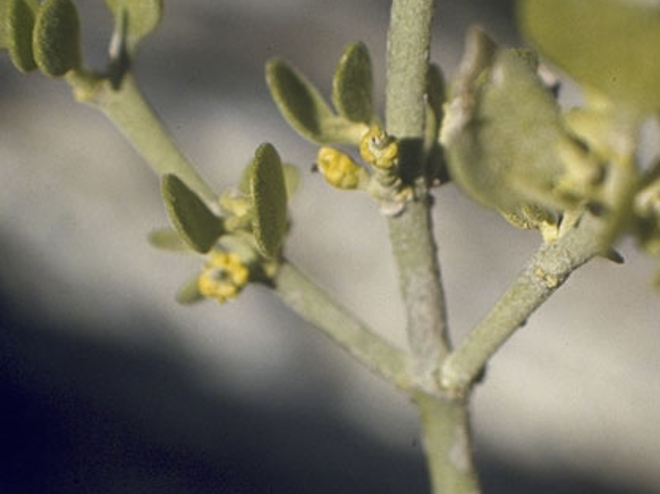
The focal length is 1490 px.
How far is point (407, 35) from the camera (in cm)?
12.5
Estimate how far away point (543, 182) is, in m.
0.11
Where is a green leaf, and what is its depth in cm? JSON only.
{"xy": [616, 41], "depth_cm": 9.3}
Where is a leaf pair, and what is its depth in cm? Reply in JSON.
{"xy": [504, 133], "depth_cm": 10.6}
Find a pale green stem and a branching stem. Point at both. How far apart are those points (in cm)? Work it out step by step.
Pale green stem: pixel (410, 129), depth ≈ 13.0 cm
Branching stem: pixel (523, 300), depth ≈ 12.8 cm
Offset across the image ≈ 1.8 cm
Depth offset = 13.0 - 12.8 = 0.2 cm
Distance = √(offset across the image² + depth offset²) = √(1.8² + 0.2²) = 1.8 cm
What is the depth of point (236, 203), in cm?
13.5
